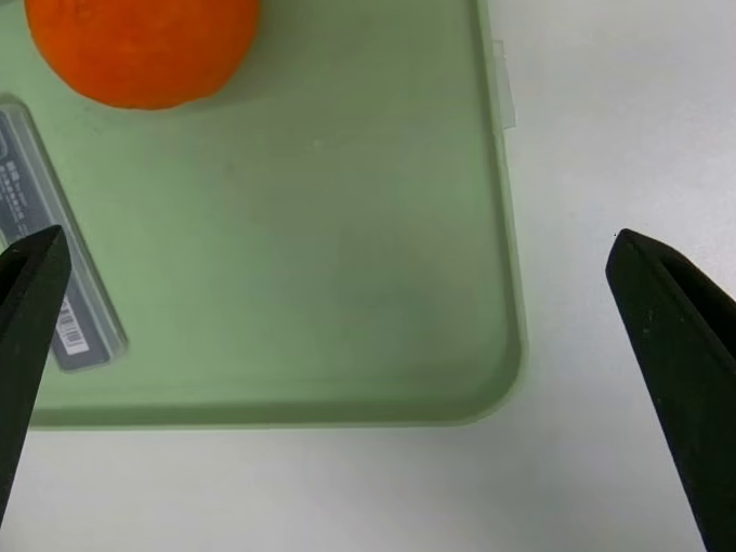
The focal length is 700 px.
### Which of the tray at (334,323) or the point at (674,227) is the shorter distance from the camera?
The point at (674,227)

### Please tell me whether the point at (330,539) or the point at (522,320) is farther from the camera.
The point at (330,539)

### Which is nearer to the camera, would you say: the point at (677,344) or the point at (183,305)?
The point at (677,344)

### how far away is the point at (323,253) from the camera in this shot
Roughly 29.0 centimeters

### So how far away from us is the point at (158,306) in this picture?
Roughly 31.6 centimeters

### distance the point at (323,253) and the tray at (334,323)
Roughly 3.1 centimeters

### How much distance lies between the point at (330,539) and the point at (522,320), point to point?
Roughly 14.8 centimeters

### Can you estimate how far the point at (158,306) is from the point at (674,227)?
Roughly 21.2 centimeters

